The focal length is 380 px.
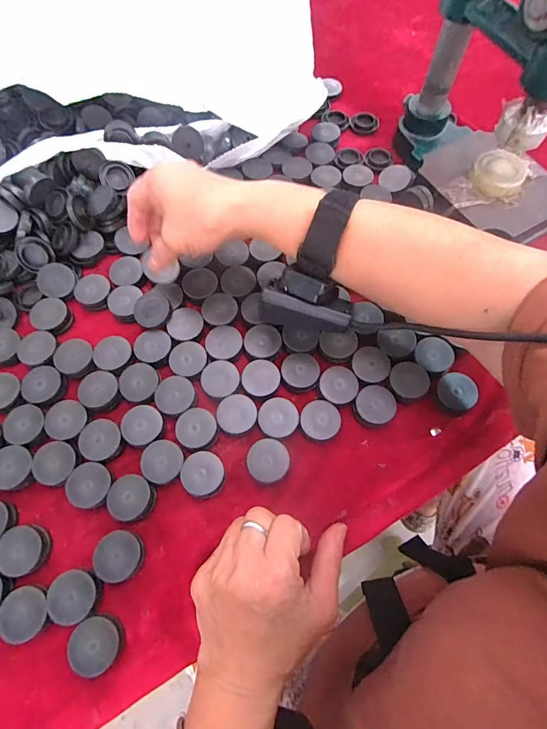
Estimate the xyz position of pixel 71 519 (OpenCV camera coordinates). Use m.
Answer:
(-0.156, 0.120, 0.291)

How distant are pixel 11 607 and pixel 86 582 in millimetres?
52

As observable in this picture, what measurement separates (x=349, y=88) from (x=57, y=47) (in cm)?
33.9

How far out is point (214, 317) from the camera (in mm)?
343

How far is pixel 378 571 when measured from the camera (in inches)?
35.25

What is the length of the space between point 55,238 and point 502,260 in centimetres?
38.6

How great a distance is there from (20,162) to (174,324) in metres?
0.23

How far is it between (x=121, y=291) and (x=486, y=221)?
350 millimetres

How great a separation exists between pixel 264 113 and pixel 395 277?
29.0cm

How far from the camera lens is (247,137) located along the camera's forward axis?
41.2 cm

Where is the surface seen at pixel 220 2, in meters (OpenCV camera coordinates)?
(-0.054, -0.370, 0.386)

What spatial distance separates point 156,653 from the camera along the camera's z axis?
10.16 inches

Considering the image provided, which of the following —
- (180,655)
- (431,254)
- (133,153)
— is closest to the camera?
(431,254)

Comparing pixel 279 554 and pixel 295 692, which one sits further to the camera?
pixel 295 692

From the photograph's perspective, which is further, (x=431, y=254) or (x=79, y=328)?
(x=79, y=328)

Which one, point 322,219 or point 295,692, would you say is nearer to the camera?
point 322,219

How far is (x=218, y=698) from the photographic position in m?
0.23

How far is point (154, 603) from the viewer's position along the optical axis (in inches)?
10.67

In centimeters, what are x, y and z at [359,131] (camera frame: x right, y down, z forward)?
(10.2, -27.7, 44.7)

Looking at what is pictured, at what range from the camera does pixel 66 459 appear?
29.7 centimetres

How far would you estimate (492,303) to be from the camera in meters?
0.22

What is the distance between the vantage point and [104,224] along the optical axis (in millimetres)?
388

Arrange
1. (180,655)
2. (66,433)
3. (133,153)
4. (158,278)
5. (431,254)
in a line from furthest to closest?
1. (133,153)
2. (158,278)
3. (66,433)
4. (180,655)
5. (431,254)
